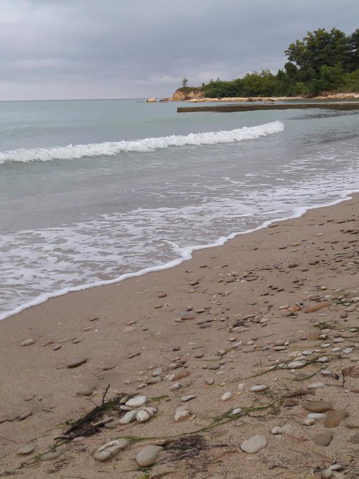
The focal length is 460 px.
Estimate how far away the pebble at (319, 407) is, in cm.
231.4
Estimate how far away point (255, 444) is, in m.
2.092
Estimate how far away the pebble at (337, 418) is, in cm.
218.8
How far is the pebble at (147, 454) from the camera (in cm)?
215.0
